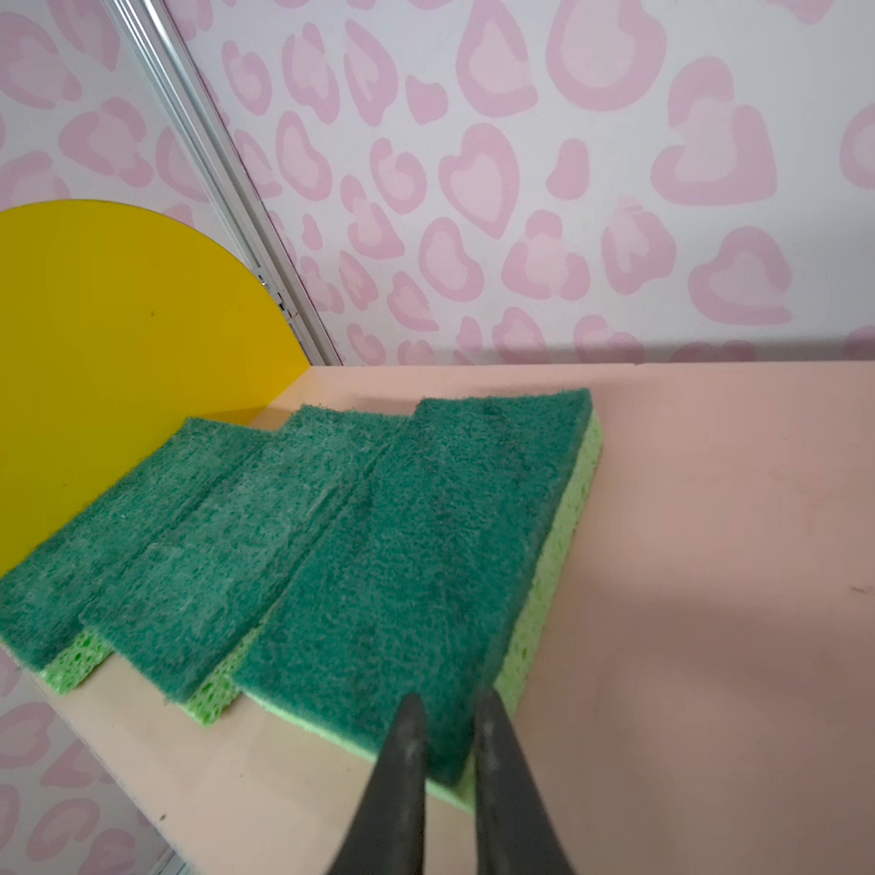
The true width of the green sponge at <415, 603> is 7.0 centimeters.
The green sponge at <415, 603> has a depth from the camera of 12.3 centimeters.
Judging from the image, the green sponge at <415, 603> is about 11.3 centimeters long.
